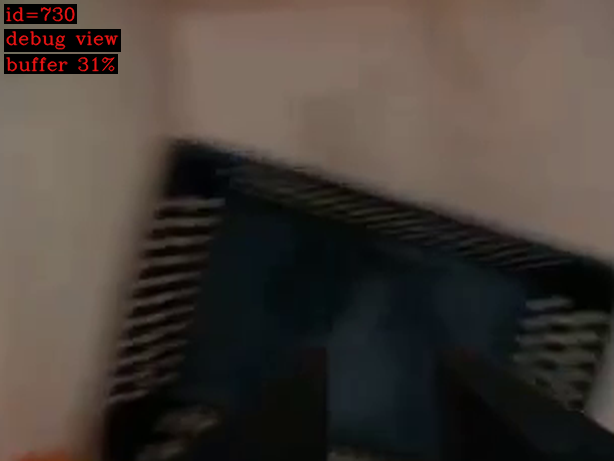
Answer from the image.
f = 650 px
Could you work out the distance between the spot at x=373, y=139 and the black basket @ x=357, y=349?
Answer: Approximately 8.4 cm.
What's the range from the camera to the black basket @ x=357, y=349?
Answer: Around 26.2 cm.
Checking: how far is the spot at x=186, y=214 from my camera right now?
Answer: Depth: 23.8 cm.
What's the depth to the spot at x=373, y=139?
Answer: Close to 25.4 cm.
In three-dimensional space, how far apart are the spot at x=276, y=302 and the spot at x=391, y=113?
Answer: Somewhere around 8.6 cm.
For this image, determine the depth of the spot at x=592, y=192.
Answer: Maybe 25.4 cm.
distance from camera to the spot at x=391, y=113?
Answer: The camera is 25.3 cm from the spot at x=391, y=113.
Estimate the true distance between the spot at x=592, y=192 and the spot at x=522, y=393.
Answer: Estimated: 19.5 cm.
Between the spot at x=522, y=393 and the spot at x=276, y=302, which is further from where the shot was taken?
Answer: Looks like the spot at x=276, y=302.
